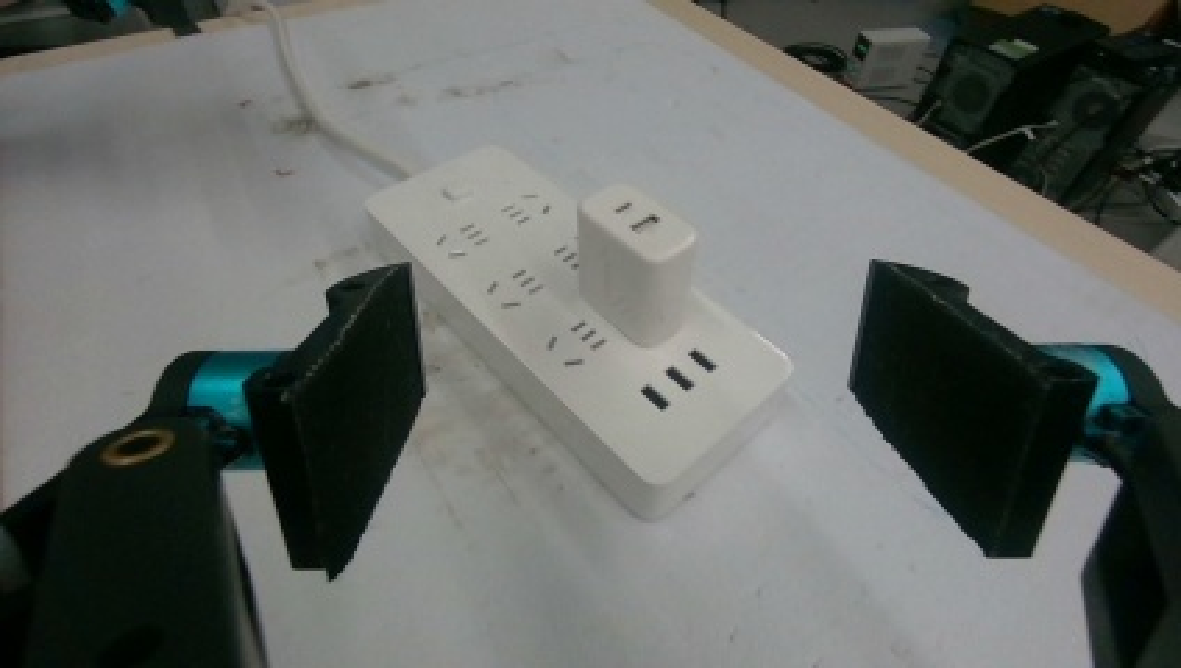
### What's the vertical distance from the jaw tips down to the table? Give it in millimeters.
around 135 millimetres

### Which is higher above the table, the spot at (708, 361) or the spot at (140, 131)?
the spot at (708, 361)

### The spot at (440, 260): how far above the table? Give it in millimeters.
around 29 millimetres

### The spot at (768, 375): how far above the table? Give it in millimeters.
around 30 millimetres

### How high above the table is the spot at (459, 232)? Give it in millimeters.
around 30 millimetres

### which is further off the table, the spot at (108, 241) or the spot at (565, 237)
the spot at (565, 237)

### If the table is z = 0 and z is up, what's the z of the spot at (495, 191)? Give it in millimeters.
around 30 millimetres

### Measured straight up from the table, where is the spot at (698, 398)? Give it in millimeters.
around 30 millimetres

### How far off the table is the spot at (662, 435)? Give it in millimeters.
around 30 millimetres

